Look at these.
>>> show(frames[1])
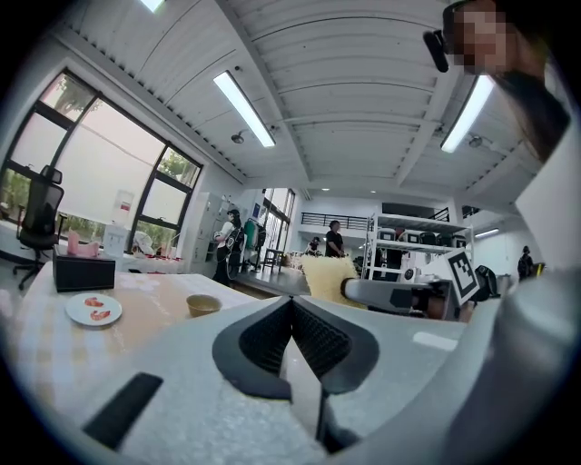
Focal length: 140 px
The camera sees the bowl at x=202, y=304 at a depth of 0.40 m.
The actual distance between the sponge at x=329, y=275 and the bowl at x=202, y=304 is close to 0.48 m.
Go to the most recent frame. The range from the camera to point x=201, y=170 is 2.81 m.
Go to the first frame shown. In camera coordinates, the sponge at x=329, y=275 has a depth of 0.16 m.
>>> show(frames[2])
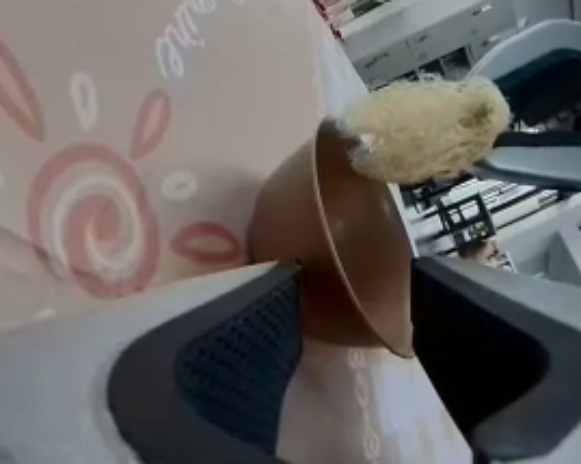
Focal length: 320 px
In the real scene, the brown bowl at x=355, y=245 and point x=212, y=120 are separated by 0.11 m, point to point.
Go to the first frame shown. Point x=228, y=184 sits 3.38 m from the camera.
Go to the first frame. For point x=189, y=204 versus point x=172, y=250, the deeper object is point x=189, y=204.
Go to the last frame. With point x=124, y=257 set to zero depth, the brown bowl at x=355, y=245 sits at 0.10 m.
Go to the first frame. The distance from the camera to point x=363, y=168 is 2.58 m.
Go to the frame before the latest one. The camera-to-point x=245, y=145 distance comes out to 2.51 m.
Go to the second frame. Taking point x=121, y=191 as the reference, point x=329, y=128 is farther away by 0.05 m.
